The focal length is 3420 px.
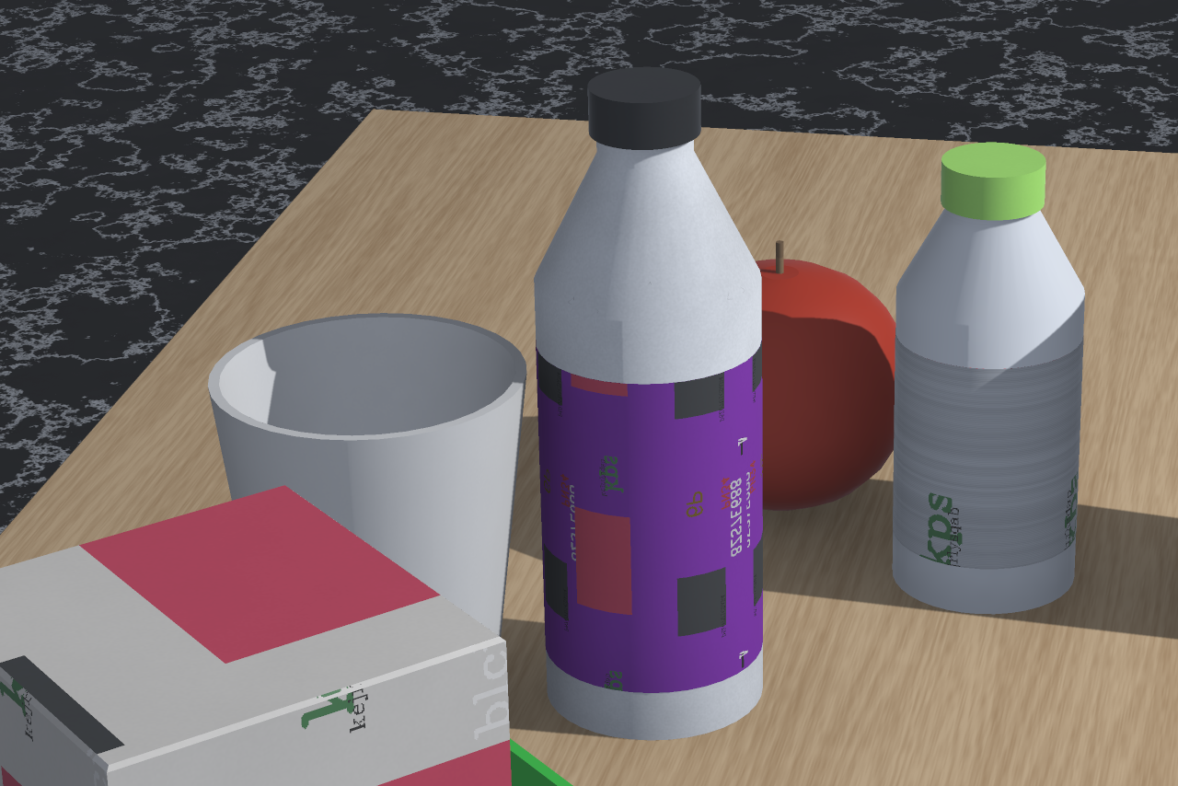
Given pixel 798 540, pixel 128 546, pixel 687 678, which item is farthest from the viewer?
pixel 798 540

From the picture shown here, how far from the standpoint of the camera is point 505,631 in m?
1.014

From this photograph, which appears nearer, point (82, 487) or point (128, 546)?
point (128, 546)

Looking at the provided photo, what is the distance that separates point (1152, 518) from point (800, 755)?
0.611 feet

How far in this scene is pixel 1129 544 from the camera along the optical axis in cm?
105.7

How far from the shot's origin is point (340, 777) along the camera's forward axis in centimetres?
56.9

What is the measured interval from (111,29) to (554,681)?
3061 mm

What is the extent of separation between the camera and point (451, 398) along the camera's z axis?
0.961 meters

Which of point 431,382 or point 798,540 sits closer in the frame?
point 431,382

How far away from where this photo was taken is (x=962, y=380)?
988 millimetres

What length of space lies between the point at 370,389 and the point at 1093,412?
0.294 metres

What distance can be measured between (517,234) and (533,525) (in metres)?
0.255

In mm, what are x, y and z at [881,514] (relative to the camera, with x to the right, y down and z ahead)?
(92, 38, 1080)

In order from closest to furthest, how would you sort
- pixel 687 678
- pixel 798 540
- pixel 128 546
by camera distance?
pixel 128 546, pixel 687 678, pixel 798 540

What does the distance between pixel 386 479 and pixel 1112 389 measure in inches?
14.12

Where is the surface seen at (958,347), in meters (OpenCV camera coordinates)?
(0.106, -0.013, 0.985)

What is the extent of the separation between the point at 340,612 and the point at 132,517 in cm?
51.3

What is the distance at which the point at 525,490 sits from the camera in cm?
110.3

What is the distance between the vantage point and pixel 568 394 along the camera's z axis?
92.0 centimetres

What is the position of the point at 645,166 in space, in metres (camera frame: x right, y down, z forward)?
(0.015, -0.060, 0.903)

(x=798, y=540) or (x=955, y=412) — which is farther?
(x=798, y=540)

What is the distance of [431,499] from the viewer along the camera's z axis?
0.899 metres

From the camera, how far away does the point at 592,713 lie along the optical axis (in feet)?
3.135
